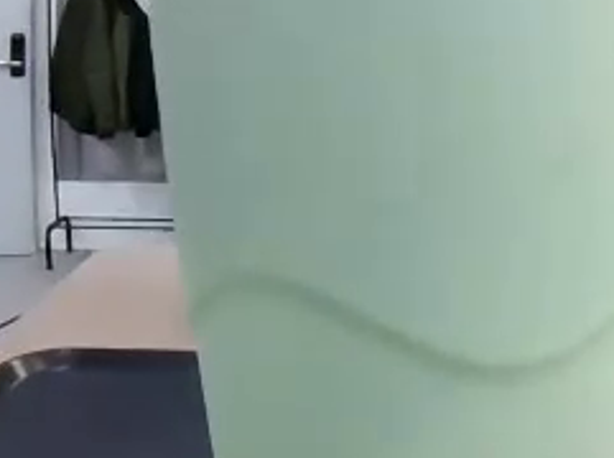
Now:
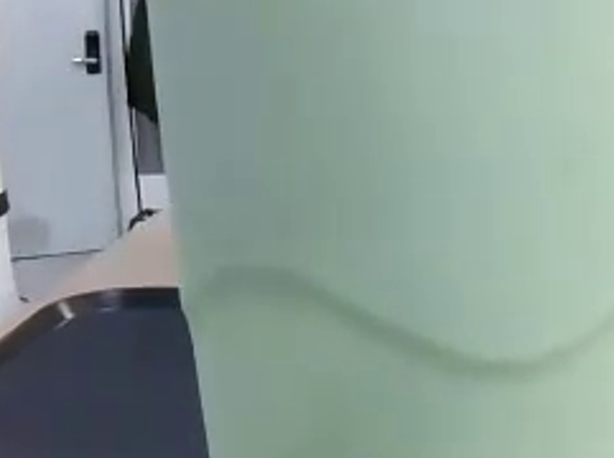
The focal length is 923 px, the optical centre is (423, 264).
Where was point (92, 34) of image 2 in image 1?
[18, 36]
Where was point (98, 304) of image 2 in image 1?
[51, 361]
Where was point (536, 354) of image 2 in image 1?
moved
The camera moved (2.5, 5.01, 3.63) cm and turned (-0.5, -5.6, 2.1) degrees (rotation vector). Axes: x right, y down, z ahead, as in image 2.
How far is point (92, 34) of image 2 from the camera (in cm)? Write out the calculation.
In image 1: (18, 36)
Lens distortion: too large to triangulate
Depth by eye ≈ 406.8 cm
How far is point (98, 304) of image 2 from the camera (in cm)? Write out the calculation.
In image 1: (51, 361)
Lens distortion: too large to triangulate
Depth by eye ≈ 68.1 cm
